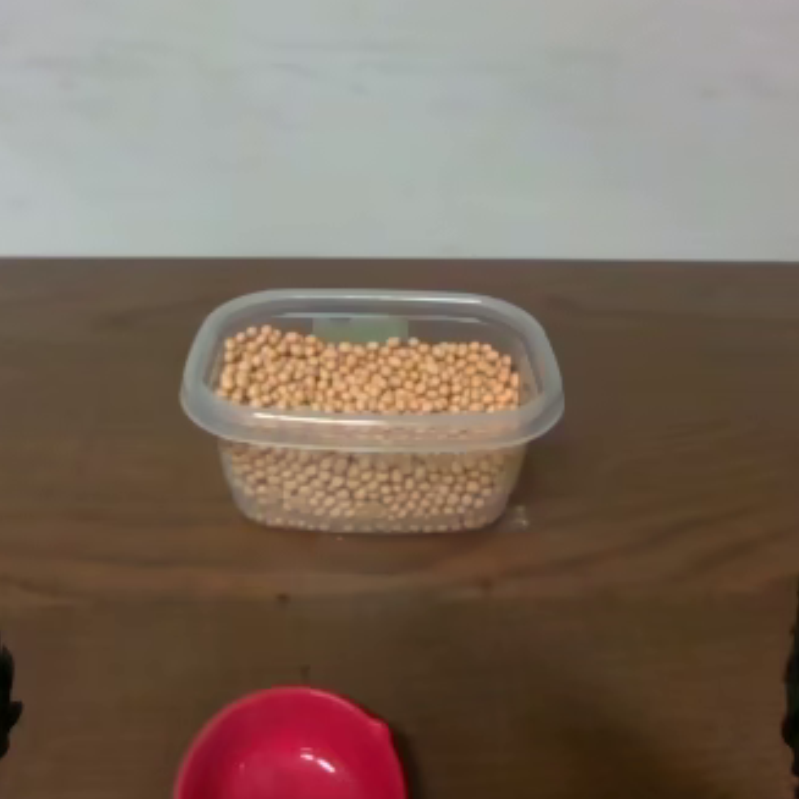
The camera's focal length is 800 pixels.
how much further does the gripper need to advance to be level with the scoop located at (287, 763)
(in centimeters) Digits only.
9.8
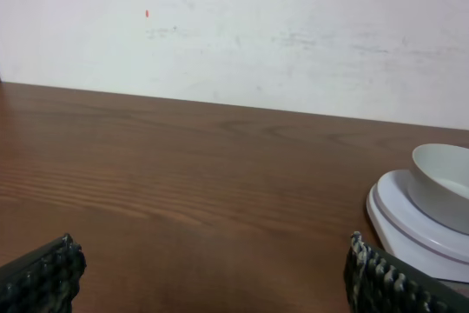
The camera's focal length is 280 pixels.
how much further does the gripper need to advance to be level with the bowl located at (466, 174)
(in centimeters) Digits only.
20.7
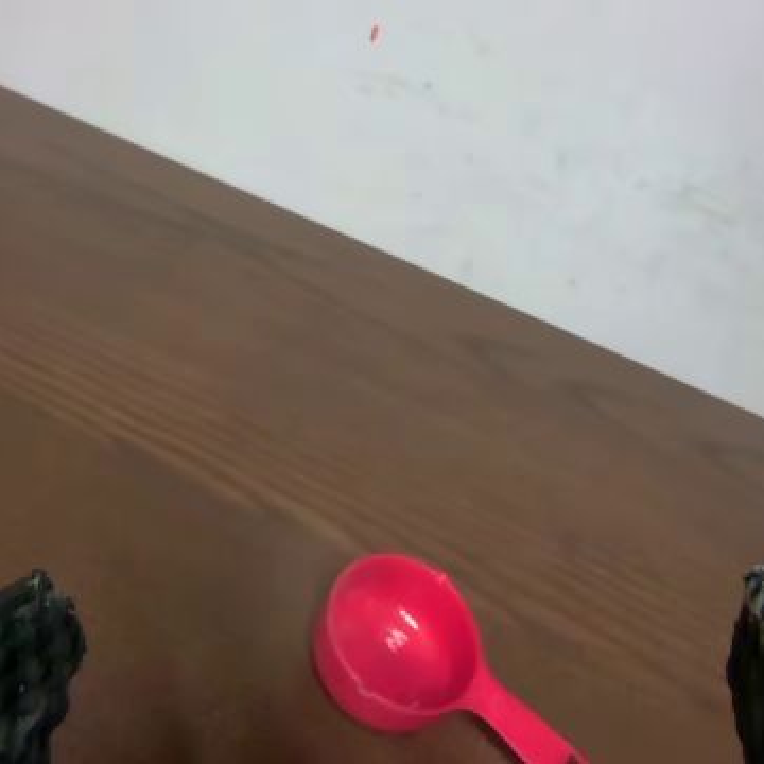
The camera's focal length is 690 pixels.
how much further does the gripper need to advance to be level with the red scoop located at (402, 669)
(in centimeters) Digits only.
12.6
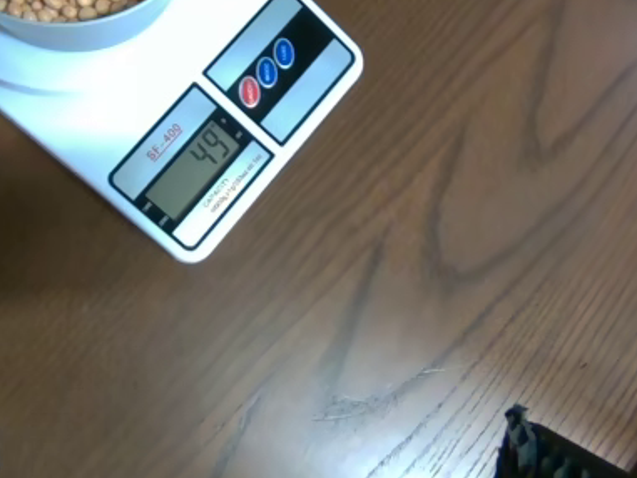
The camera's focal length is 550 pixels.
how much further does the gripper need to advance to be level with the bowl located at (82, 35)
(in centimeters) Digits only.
16.9
